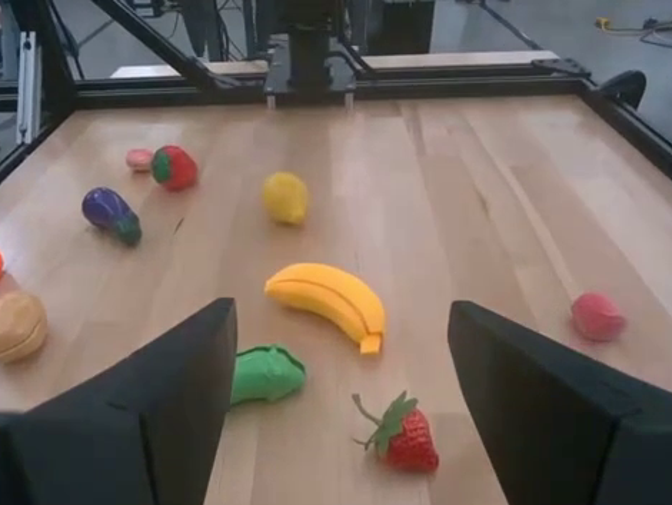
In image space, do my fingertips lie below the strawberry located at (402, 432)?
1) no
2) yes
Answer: 1) no
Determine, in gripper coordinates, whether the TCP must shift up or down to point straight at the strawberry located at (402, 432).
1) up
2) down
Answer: 2) down
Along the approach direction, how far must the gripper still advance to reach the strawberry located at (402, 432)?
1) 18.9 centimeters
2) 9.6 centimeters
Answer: 2) 9.6 centimeters
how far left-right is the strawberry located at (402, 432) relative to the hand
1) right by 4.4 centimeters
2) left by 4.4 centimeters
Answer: 1) right by 4.4 centimeters
